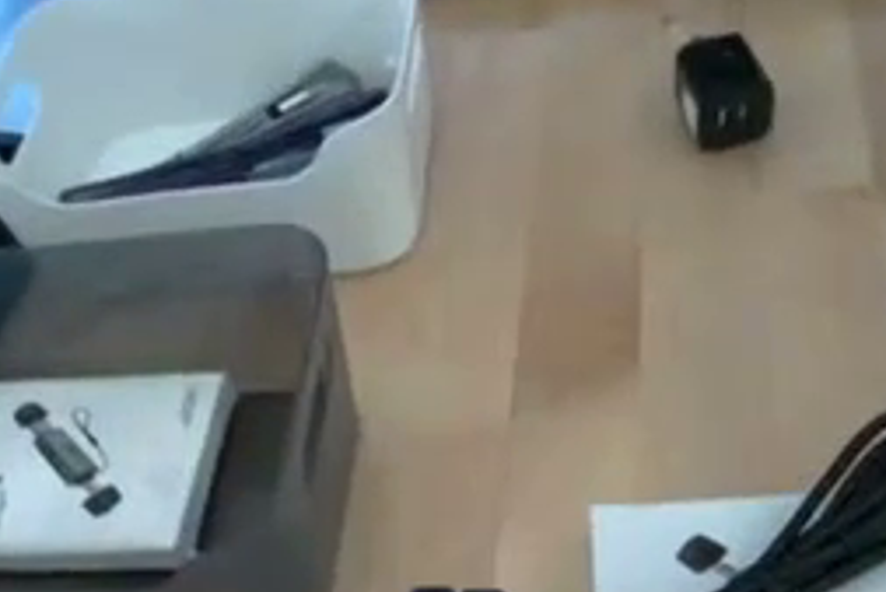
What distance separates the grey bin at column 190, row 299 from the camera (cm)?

43.9 centimetres

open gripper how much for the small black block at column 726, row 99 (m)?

0.035 metres

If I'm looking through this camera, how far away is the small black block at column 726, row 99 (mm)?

481 millimetres

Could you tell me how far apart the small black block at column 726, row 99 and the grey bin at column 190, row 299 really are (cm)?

24.3 centimetres

